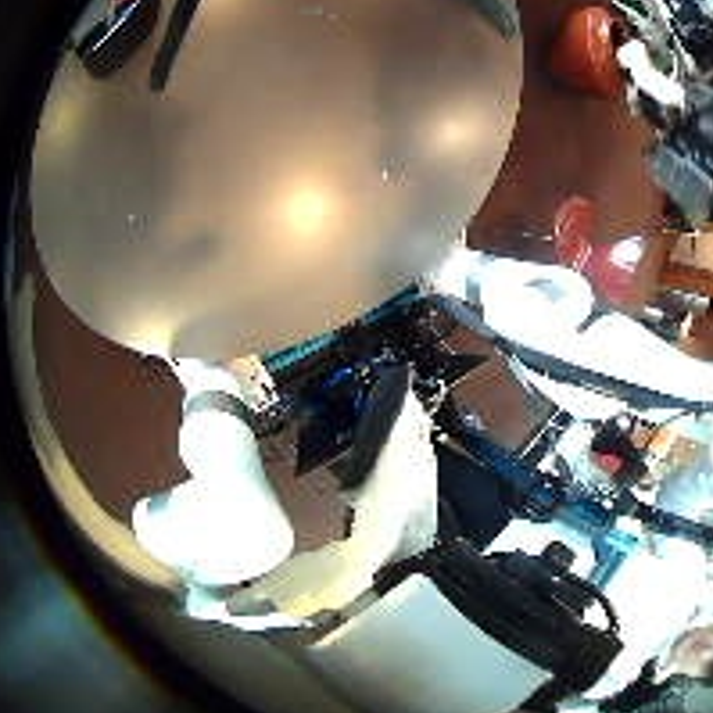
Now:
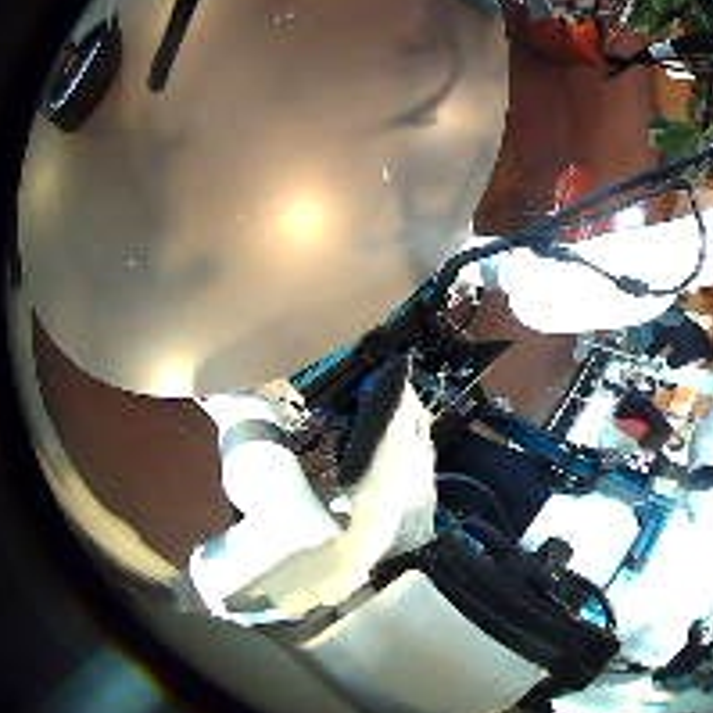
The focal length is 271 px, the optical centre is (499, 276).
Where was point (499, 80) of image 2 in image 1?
[510, 99]
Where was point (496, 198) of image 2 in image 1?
[492, 216]
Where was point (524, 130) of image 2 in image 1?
[530, 155]
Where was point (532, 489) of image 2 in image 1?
[493, 511]
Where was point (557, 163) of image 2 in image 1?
[560, 190]
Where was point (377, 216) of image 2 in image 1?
[372, 214]
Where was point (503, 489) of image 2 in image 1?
[464, 507]
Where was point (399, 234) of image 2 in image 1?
[392, 236]
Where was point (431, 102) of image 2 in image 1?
[439, 113]
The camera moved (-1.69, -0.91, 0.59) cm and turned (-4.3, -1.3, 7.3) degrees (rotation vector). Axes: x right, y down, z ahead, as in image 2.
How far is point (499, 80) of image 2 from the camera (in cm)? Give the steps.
Same point in image 1: (510, 99)
Lens distortion: too large to triangulate
Estimated depth ~ 45.8 cm
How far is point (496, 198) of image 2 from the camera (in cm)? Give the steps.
Same point in image 1: (492, 216)
Lens distortion: small
With the camera's turn undone = (492, 216) rotated by (4.3, 1.3, -7.3) degrees = (489, 195)
Parallax in x = 489 - 496 = -7 px, too small to triangulate
Estimated depth ~ 160.6 cm
